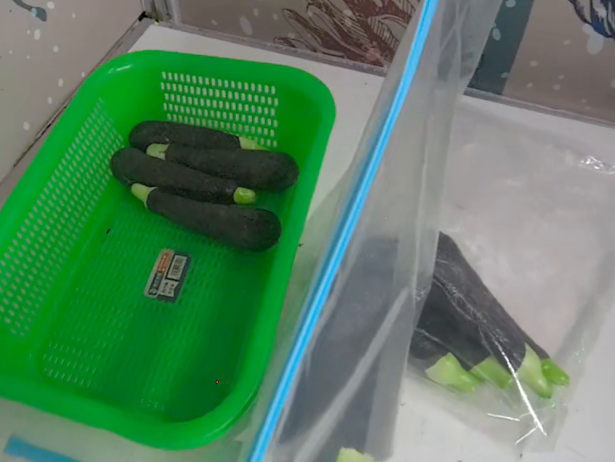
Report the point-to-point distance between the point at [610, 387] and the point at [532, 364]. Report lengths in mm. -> 80 millimetres
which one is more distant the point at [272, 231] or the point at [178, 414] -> the point at [272, 231]
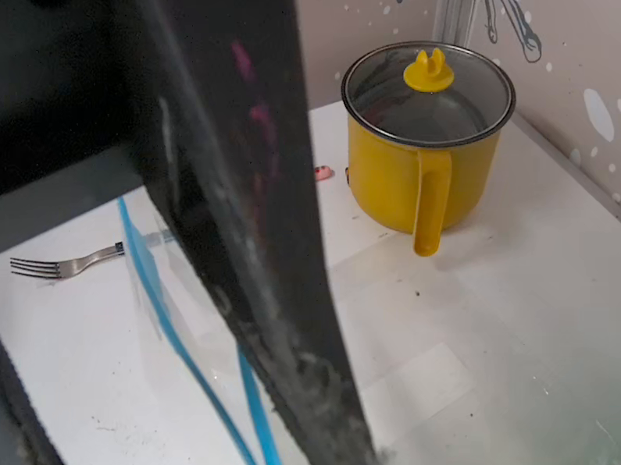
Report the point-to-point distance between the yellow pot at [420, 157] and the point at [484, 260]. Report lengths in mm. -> 143 millimetres
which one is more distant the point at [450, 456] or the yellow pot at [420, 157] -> the yellow pot at [420, 157]
